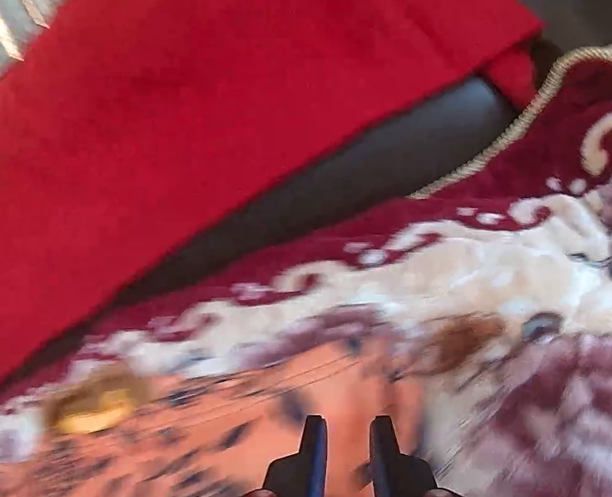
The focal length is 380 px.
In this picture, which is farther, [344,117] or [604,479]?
[344,117]

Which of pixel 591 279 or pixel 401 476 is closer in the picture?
pixel 401 476

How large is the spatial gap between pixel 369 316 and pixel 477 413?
4.09 inches

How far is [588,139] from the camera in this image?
0.840ft

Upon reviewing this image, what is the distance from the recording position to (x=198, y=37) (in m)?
0.41

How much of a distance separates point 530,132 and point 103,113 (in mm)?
510

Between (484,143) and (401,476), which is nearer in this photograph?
(401,476)

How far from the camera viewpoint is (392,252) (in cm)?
30.2

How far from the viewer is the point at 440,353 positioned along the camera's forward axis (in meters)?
0.20

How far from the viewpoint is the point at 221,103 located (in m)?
0.41

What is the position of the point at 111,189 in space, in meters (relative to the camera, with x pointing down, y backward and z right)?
(-0.088, -0.455, -0.255)

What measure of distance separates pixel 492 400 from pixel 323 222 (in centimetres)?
26.2

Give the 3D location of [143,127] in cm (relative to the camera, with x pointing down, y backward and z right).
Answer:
(-16.0, -43.7, -20.5)

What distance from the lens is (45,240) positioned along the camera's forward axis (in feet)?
1.61

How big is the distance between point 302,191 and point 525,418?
305mm

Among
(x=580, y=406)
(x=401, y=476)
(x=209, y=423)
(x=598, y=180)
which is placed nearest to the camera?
(x=401, y=476)

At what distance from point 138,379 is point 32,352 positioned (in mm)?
433

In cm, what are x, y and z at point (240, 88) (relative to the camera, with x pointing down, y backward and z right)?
(-18.4, -40.5, -7.6)

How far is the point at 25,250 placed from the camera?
504 millimetres

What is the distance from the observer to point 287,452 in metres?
0.17

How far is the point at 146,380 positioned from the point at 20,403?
0.39 metres

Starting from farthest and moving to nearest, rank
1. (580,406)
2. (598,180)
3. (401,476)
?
(598,180) → (580,406) → (401,476)

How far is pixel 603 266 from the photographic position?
0.21 metres
